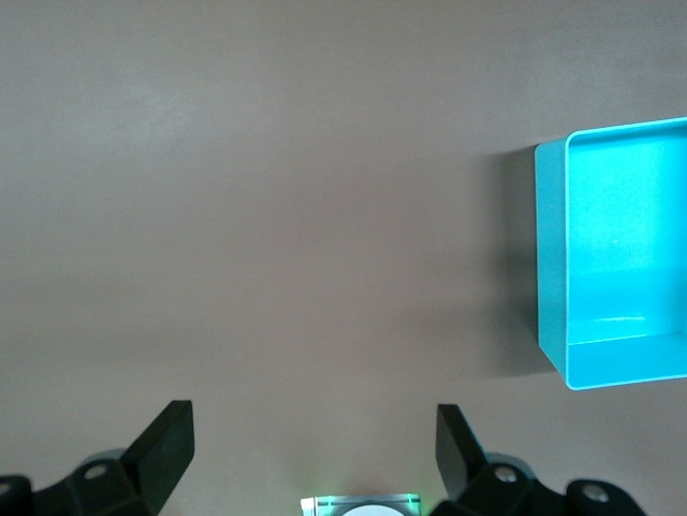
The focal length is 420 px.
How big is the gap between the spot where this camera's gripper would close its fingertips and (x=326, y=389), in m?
0.494

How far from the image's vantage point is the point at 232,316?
24.03 inches

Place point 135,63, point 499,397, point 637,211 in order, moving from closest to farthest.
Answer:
point 135,63, point 637,211, point 499,397

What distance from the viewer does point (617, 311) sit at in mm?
613

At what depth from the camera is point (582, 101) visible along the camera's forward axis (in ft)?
1.794

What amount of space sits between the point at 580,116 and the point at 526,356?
0.349 metres

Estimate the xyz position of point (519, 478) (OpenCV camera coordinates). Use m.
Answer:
(0.043, 0.054, 0.102)

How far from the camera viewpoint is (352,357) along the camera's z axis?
2.054 ft

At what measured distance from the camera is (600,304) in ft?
2.004

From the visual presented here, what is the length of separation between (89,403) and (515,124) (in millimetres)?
752

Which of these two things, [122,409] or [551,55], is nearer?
[551,55]

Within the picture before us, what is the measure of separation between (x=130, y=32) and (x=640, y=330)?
32.52 inches

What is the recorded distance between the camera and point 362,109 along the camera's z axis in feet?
1.795

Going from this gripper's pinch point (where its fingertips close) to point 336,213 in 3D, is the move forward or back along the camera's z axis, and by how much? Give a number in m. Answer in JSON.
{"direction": "forward", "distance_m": 0.413}

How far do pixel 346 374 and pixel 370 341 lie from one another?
0.216 ft

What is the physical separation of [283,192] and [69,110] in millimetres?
302

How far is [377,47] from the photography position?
53.0 cm

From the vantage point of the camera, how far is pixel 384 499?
686 millimetres

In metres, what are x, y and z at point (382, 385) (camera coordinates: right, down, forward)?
(0.056, 0.192, 0.637)

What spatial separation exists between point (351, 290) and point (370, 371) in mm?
131

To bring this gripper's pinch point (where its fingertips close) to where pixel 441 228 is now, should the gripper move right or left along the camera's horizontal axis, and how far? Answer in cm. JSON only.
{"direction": "right", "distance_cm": 14.5}

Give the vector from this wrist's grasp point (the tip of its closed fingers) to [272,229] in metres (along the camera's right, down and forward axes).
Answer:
(-0.093, -0.102, 0.418)

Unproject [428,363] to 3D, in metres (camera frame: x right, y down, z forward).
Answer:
(0.125, 0.158, 0.629)

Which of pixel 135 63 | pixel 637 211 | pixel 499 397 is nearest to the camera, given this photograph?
pixel 135 63

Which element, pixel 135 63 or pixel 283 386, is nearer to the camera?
pixel 135 63

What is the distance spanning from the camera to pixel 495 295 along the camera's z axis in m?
0.606

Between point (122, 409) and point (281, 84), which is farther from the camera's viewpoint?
point (122, 409)
